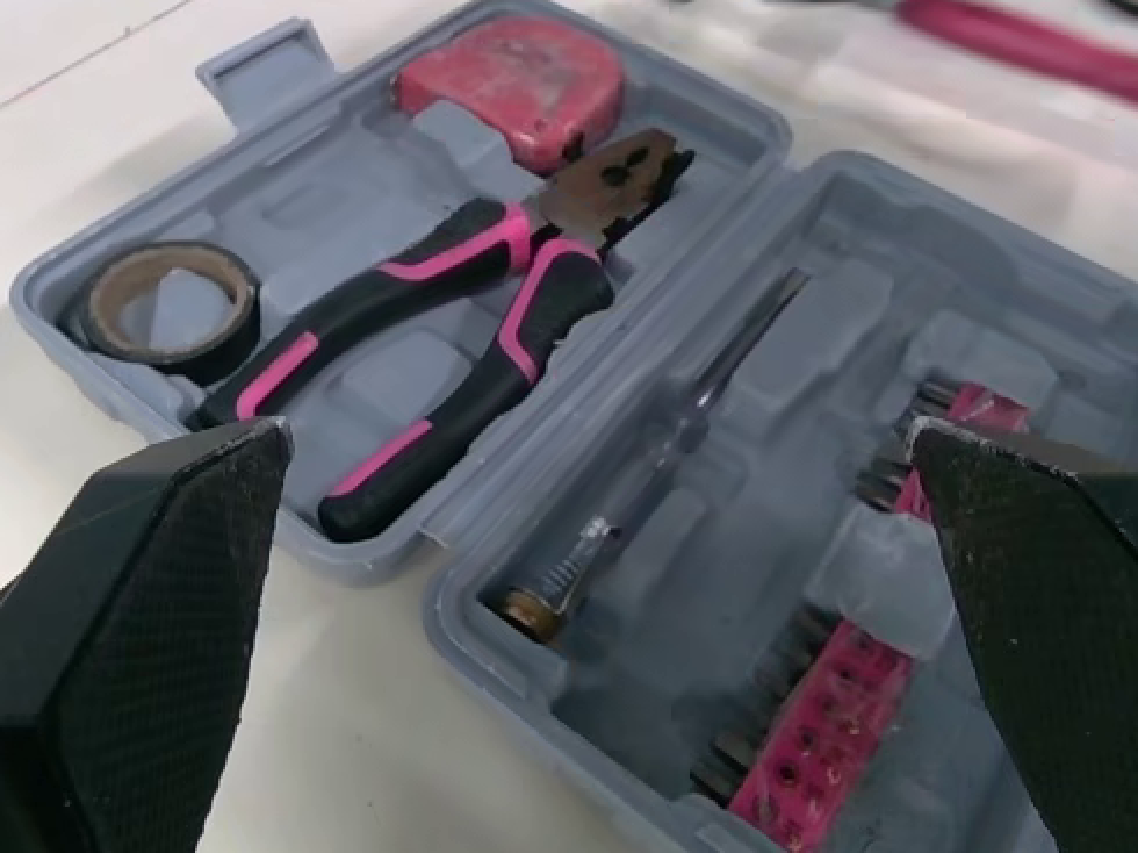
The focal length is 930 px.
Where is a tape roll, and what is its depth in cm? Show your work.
Pixel: (140, 268)
Edge pixels: (90, 279), (259, 330)
Size in the image = √((259 − 90)² + (330 − 279)²) = 177 px
True size ≈ 4.5 cm
Distance = focal length × true size ÷ size in the image = 930 × 4.5 ÷ 177 = 23.6 cm
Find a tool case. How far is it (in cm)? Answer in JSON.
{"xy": [925, 287], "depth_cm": 25.4}
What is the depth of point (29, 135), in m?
0.28
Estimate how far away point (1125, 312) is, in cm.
24.9
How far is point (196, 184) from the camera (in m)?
0.25
